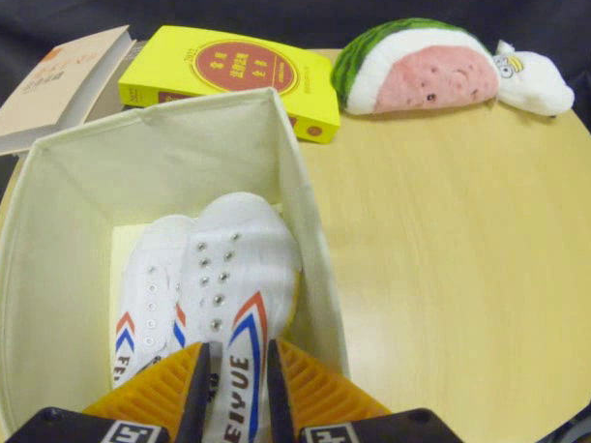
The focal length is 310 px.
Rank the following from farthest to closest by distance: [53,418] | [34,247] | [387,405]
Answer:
[387,405] → [34,247] → [53,418]

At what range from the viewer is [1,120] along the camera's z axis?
0.778 feet

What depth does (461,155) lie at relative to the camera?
38.4 centimetres

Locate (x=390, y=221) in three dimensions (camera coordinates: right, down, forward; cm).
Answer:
(10.2, 0.0, 32.2)

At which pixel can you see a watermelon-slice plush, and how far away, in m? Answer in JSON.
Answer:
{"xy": [421, 71], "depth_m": 0.325}

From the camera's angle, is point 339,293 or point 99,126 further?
point 339,293

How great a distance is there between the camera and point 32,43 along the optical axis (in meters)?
0.350

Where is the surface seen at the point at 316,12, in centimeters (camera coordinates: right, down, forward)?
(6.1, -44.7, 45.6)

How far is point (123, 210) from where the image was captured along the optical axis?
266 mm

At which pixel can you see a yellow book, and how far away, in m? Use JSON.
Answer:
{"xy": [237, 80], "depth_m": 0.314}

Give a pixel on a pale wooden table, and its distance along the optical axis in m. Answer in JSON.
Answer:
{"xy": [488, 269], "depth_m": 0.292}

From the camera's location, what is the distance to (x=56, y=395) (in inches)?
5.20

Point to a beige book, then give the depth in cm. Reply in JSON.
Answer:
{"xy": [53, 95], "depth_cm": 25.8}

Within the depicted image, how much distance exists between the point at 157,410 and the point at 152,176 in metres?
0.208

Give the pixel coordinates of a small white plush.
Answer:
(532, 83)

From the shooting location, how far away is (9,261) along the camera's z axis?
12.9 centimetres

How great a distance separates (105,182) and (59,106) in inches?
5.78

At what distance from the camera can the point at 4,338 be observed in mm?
106

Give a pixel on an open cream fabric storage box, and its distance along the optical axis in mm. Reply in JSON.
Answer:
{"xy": [73, 250], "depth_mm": 206}

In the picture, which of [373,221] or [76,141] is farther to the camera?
[373,221]

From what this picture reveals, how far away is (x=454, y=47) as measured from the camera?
1.022 feet

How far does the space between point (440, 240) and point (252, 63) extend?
1.050 ft
